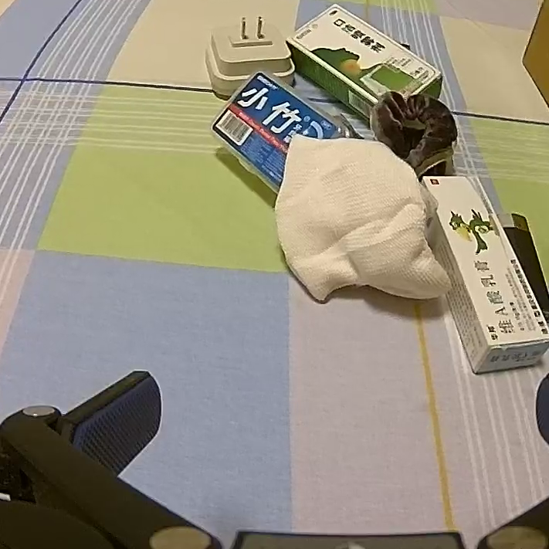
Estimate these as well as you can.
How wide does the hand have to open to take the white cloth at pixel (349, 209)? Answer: 8.1 cm
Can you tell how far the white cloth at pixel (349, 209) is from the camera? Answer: 29.0 cm
